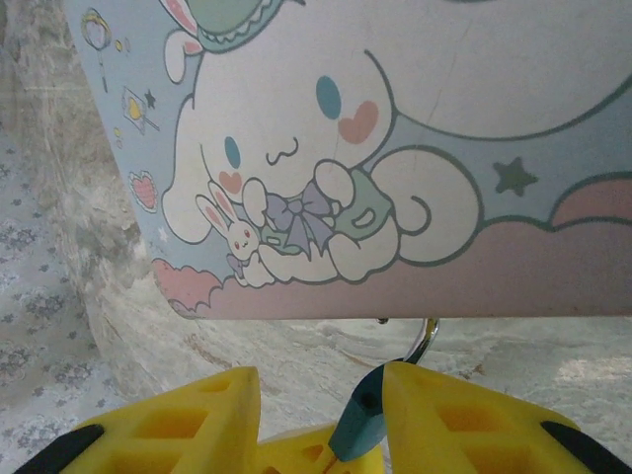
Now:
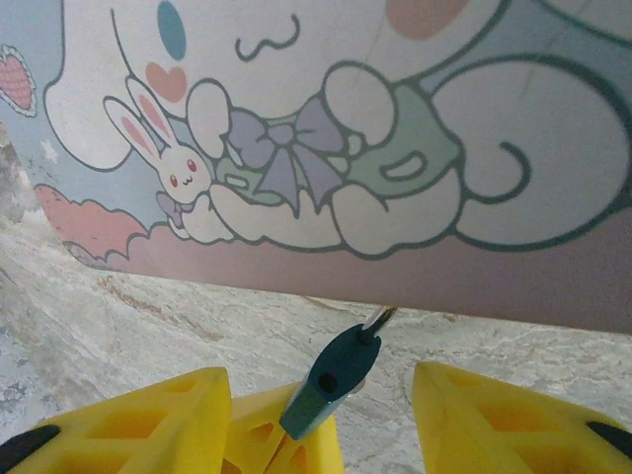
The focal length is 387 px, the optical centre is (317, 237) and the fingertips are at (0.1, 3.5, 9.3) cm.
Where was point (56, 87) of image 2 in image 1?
[169, 192]
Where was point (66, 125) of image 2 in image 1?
[173, 216]
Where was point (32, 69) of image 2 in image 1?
[156, 183]
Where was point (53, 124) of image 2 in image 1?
[166, 216]
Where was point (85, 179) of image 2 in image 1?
[184, 251]
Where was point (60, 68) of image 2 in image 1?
[172, 180]
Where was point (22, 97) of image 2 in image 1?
[149, 201]
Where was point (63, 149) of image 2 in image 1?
[171, 232]
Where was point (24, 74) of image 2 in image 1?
[151, 186]
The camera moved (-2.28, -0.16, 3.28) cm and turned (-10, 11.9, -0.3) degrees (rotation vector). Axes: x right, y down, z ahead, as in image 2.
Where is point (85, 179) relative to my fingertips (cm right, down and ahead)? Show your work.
Same point in image 1: (184, 251)
Lens distortion: too large to triangulate
Depth ≈ 8.9 cm
Right of the camera = (x - centre x) · depth / focal length = (85 - 317) · 8.9 / 387 = -5.3 cm
Down from the camera = (y - centre y) · depth / focal length = (179 - 237) · 8.9 / 387 = -1.3 cm
Offset = (right, down, depth) - fingertips = (-5.3, -1.3, 8.9) - (0.1, 3.5, 9.3) = (-5.4, -4.8, -0.4) cm
Between the fingers? no
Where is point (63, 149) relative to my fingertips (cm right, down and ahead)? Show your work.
Same point in image 1: (171, 232)
Lens distortion: small
With the camera's turn undone = (171, 232) rotated by (10, -11.9, 0.3) degrees = (66, 158)
Parallax in y = 158 - 149 = 9 px, too small to triangulate
Depth ≈ 8.7 cm
Right of the camera = (x - centre x) · depth / focal length = (63 - 317) · 8.7 / 387 = -5.7 cm
Down from the camera = (y - centre y) · depth / focal length = (149 - 237) · 8.7 / 387 = -2.0 cm
Offset = (right, down, depth) - fingertips = (-5.7, -2.0, 8.7) - (0.1, 3.5, 9.3) = (-5.8, -5.5, -0.6) cm
Between the fingers? no
